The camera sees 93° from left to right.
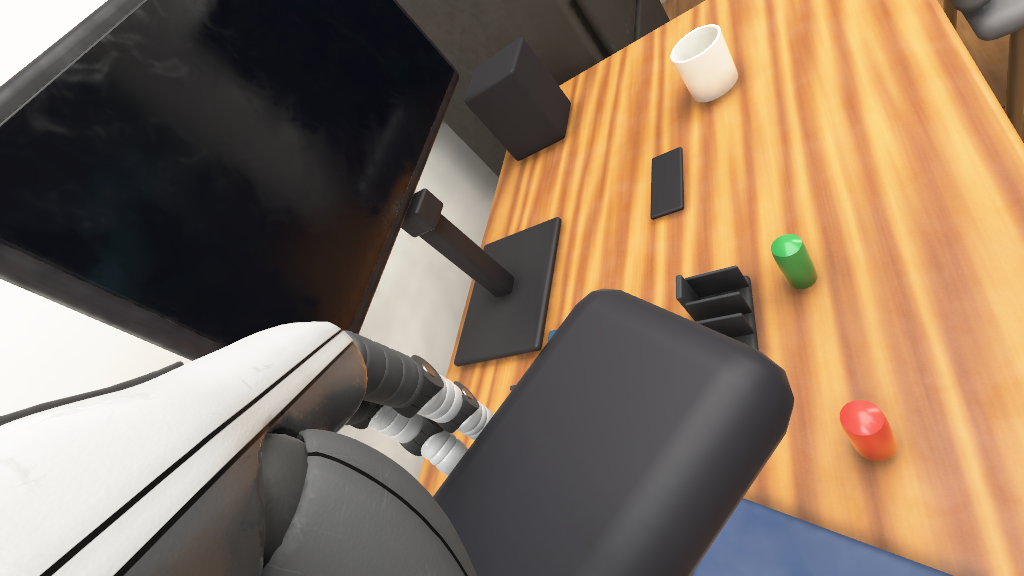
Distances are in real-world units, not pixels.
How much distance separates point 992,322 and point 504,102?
78.4 cm

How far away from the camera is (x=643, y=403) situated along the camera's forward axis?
5.84 inches

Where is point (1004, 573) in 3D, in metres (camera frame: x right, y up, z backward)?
(0.330, -0.191, -0.325)

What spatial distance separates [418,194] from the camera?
687 millimetres

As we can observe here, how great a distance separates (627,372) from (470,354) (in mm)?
645

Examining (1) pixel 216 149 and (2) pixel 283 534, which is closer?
(2) pixel 283 534

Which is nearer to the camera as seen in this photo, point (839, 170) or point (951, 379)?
point (951, 379)

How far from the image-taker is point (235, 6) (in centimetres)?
53.6

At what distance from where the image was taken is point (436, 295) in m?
1.319

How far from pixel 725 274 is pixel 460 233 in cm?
38.1

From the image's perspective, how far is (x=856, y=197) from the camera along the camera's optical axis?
20.92 inches

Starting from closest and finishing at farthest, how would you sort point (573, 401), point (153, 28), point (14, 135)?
point (573, 401), point (14, 135), point (153, 28)

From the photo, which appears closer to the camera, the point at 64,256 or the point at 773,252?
the point at 64,256

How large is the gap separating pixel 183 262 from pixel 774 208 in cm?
63.7

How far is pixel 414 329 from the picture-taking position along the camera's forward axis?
4.040ft

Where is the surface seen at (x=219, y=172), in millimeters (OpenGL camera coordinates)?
(-289, 114, -480)

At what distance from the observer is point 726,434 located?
0.437ft

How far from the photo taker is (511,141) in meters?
1.019

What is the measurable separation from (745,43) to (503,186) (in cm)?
50.8

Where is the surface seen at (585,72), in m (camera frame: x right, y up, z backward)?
(0.165, 0.484, -1.092)

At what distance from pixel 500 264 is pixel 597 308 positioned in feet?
2.275

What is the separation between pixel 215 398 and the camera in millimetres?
74

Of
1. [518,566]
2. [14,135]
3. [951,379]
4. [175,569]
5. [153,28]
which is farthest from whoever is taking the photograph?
[153,28]
